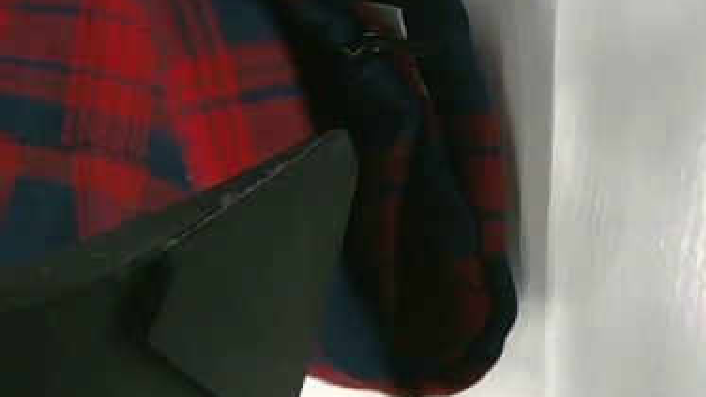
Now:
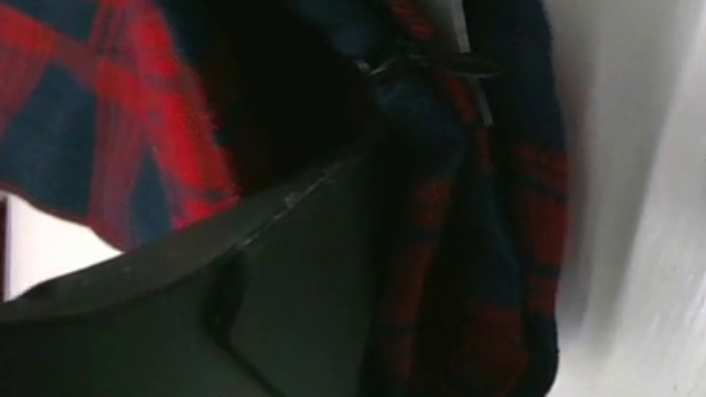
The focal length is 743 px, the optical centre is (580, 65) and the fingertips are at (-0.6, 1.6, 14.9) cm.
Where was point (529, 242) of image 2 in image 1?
[475, 195]
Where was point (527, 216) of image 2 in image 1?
[470, 174]
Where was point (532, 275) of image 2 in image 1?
[482, 219]
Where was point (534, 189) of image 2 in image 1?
[474, 151]
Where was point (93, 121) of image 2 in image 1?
[74, 213]
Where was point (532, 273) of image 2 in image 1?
[482, 218]
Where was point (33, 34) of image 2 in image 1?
[2, 154]
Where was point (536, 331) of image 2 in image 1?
[486, 269]
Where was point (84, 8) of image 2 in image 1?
[53, 115]
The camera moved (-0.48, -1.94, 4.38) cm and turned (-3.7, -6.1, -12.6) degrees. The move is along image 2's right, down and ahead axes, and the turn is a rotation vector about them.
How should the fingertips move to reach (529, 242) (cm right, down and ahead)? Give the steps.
Same point in image 1: (475, 195)
Lens distortion: small
Without the rotation = (475, 195) rotated by (3.7, 6.1, 12.6) degrees = (535, 128)
Disparity in y = 128 - 242 = -114 px
Pixels from centre = 128 - 65 = 63 px
Depth = (focal length × move down - pixels from centre × move ahead) / disparity = (743 × (-1.94) - 63 × 4.38) / (-114) = (-1441.42 - 275.94) / (-114) = -1717.36 / (-114) = 15.1 cm
Right of the camera = (x - centre x) × depth / focal length = (529 - 580) × 15.1 / 743 = -1.0 cm
Down from the camera = (y - centre y) × depth / focal length = (242 - 65) × 15.1 / 743 = 3.6 cm
From the fingertips = (right, down, depth) - fingertips = (-1.0, 3.6, 15.1) - (-0.6, 1.6, 14.9) = (-0.4, 2.0, 0.2) cm
Would the fingertips close on that exact spot? maybe
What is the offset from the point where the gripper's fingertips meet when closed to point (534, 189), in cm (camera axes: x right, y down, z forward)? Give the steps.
Same point in image 1: (474, 151)
Lens distortion: small
Without the rotation = (474, 151) rotated by (3.7, 6.1, 12.6) degrees = (543, 86)
Disparity in y = 86 - 189 = -103 px
Pixels from centre = 86 - 65 = 21 px
Depth = (focal length × move down - pixels from centre × move ahead) / disparity = (743 × (-1.94) - 21 × 4.38) / (-103) = (-1441.42 - 91.98) / (-103) = -1533.4 / (-103) = 14.9 cm
Right of the camera = (x - centre x) × depth / focal length = (534 - 580) × 14.9 / 743 = -0.9 cm
Down from the camera = (y - centre y) × depth / focal length = (189 - 65) × 14.9 / 743 = 2.5 cm
From the fingertips = (right, down, depth) - fingertips = (-0.9, 2.5, 14.9) - (-0.6, 1.6, 14.9) = (-0.3, 0.9, 0.0) cm
Would the fingertips close on that exact spot? yes
